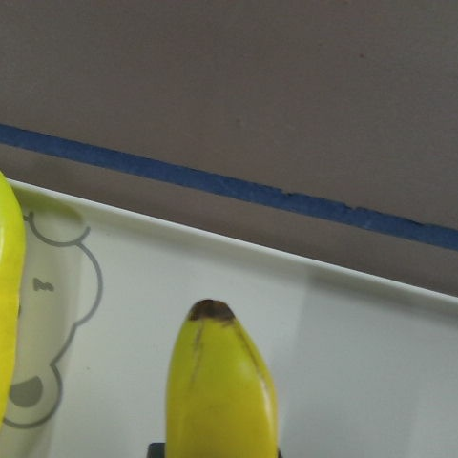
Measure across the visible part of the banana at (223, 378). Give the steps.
Actual size ≈ 3.1 cm
Opposite edges: (168, 378), (271, 378)
Apparent size = 271 - 168 = 103 px
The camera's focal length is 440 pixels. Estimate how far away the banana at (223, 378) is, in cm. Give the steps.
Distance from the camera = focal length * actual size / apparent size = 440 * 3.1 / 103 = 13.2 cm
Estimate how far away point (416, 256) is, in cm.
21.0
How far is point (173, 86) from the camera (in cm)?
22.5
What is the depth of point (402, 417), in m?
0.199
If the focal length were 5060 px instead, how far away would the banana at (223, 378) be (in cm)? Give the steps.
Distance from the camera = focal length * actual size / apparent size = 5060 * 3.1 / 103 = 152.3 cm
